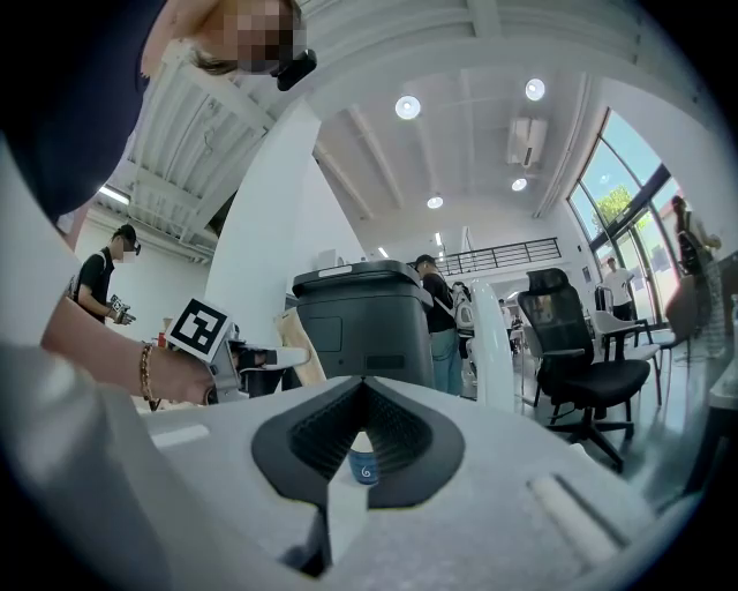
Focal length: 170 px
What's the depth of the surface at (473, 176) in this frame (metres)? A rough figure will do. 4.4 m.
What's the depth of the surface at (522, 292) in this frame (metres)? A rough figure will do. 0.9 m.
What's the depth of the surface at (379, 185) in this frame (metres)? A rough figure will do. 5.3 m.
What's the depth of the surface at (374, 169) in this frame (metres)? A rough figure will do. 4.8 m.
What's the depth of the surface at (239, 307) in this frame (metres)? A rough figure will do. 0.5 m.
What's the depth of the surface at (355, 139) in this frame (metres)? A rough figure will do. 3.9 m.
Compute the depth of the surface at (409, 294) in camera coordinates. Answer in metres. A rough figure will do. 0.6 m.
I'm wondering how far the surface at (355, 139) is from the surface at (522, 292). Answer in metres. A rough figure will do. 5.3 m.
